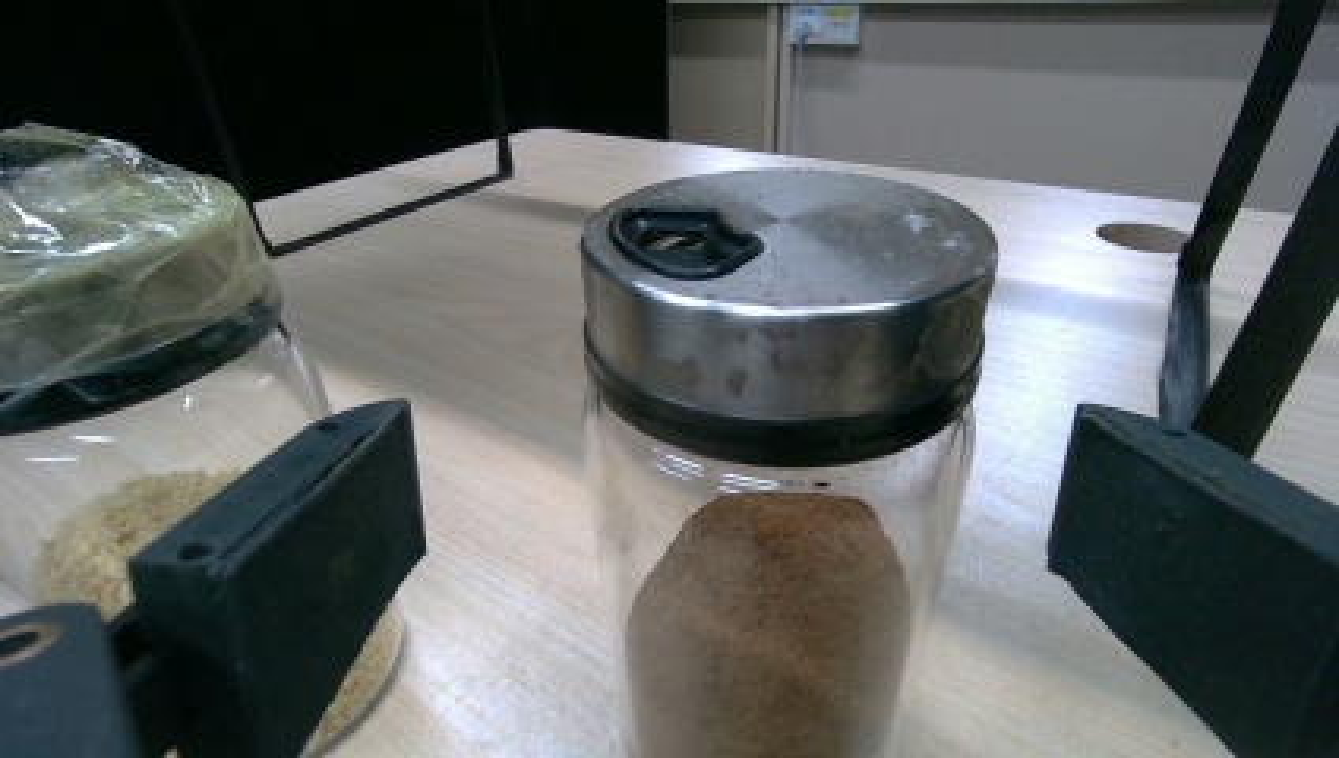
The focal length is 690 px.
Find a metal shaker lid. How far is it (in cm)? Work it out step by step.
Pixel: (787, 282)
Edge pixels: (588, 317), (983, 317)
Size in the image = 983 - 588 = 395 px
Real size: about 4.8 cm
Distance = focal length * real size / size in the image = 690 * 4.8 / 395 = 8.4 cm
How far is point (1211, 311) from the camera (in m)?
0.301
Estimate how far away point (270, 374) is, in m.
0.119
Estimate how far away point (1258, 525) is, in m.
0.066
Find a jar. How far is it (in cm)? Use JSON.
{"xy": [159, 380], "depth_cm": 10.0}
